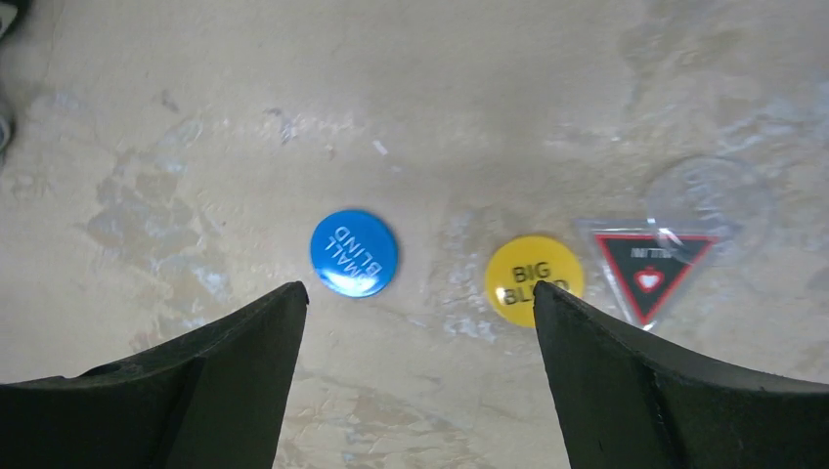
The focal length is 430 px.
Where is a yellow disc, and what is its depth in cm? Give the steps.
Position in the image: (534, 258)
Opposite edges: (492, 303), (571, 252)
Size in the image = √((571 - 492)² + (303 - 252)²) = 94 px
True size ≈ 4.8 cm
Depth = focal length × true size / size in the image = 430 × 4.8 / 94 = 22.0 cm
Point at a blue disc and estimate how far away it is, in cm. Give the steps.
Position in the image: (352, 239)
Opposite edges: (310, 254), (397, 254)
Size in the image = 397 - 310 = 87 px
True size ≈ 5.0 cm
Depth = focal length × true size / size in the image = 430 × 5.0 / 87 = 24.7 cm
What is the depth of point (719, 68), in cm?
18.3
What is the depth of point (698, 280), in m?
0.208
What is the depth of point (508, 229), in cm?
21.9
